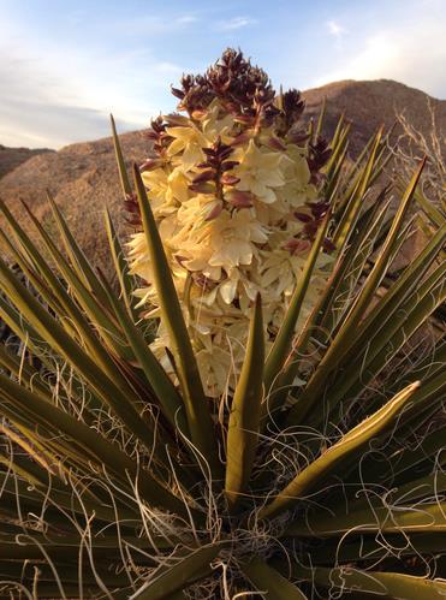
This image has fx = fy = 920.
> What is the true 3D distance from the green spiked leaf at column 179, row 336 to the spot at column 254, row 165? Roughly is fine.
About 1 ft.
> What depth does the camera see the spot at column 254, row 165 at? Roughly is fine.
Around 4 ft.
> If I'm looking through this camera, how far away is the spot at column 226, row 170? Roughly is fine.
Somewhere near 4 ft.
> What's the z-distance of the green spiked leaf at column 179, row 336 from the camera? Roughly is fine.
The depth is 4 ft.
